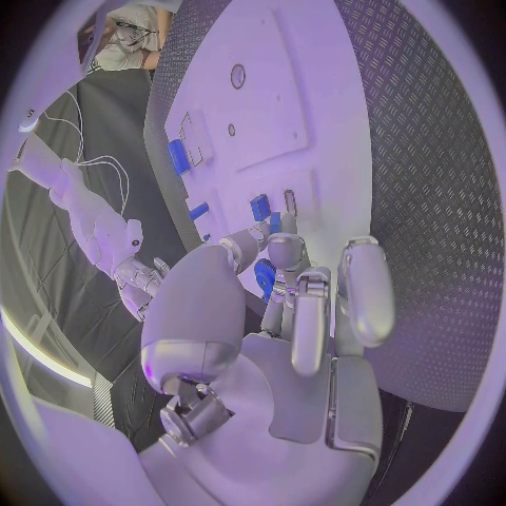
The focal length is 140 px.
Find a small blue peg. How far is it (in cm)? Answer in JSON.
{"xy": [264, 278], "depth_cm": 23.5}
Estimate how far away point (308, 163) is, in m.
0.114
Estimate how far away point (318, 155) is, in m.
0.104
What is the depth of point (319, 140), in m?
0.097
